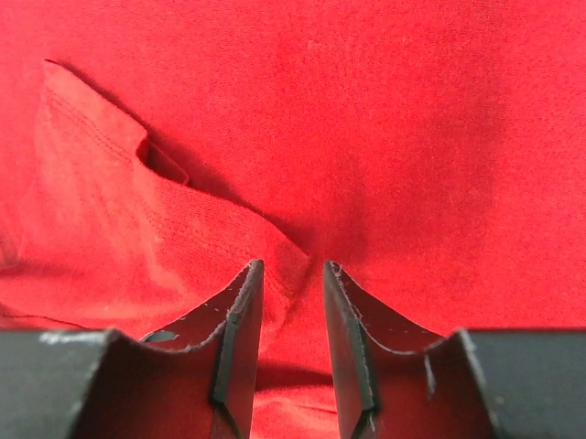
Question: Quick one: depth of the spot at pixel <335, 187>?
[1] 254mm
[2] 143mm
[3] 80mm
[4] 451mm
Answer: 2

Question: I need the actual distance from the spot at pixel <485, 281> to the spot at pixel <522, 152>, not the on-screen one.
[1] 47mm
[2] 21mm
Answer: 1

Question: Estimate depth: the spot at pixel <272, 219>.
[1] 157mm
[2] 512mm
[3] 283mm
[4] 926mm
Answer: 1

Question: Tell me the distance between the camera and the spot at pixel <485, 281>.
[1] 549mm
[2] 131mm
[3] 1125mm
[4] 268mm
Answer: 2

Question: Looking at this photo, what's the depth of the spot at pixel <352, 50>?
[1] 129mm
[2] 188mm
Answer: 1

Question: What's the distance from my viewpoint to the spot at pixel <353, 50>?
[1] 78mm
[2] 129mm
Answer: 2

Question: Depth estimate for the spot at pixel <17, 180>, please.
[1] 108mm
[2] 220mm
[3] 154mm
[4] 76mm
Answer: 2

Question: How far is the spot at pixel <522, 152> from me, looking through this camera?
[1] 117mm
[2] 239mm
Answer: 1

